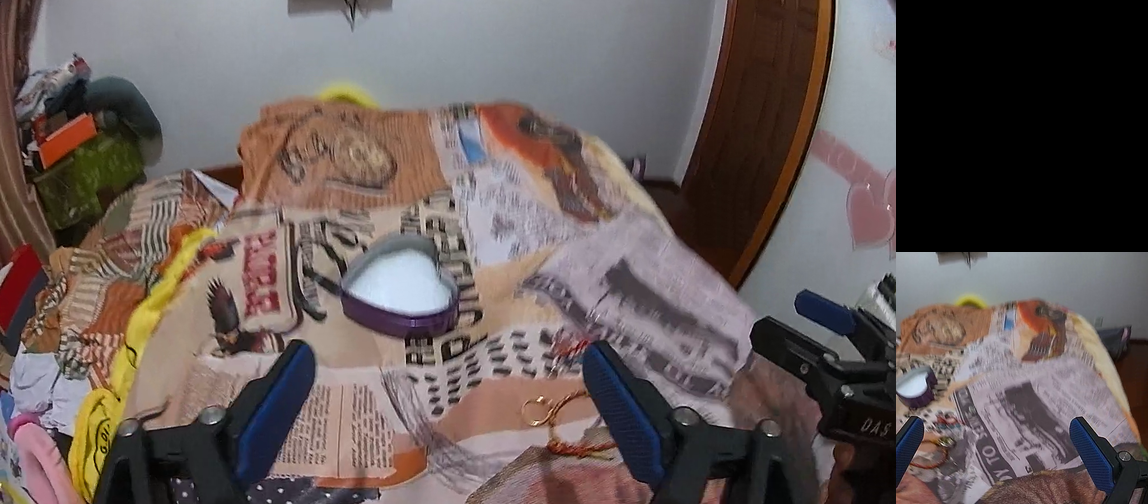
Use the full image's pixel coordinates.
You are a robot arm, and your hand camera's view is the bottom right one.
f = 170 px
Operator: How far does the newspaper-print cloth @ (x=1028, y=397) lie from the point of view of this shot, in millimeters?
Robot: 311
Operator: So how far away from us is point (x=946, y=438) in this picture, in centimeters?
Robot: 21.4
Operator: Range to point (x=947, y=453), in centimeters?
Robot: 19.1
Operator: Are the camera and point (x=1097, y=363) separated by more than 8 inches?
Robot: Yes
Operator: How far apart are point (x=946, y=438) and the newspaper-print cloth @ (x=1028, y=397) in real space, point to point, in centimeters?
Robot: 15.8
